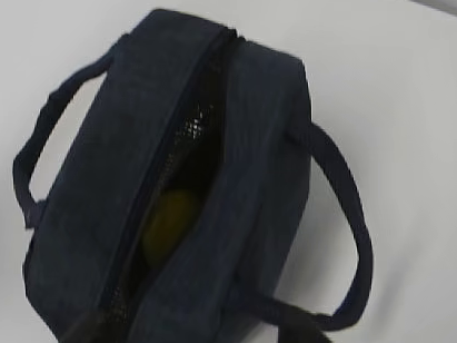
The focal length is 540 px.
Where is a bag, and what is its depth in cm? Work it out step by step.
Location: (227, 111)
Edges: (30, 242), (332, 141)
Size in pixels = sqrt((332 - 30)^2 + (242 - 141)^2) = 318 px
Real size: about 18.7 cm
Depth = focal length * real size / size in pixels = 540 * 18.7 / 318 = 31.8 cm
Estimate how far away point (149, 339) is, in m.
0.310
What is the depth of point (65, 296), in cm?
31.4
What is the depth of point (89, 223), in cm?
30.5
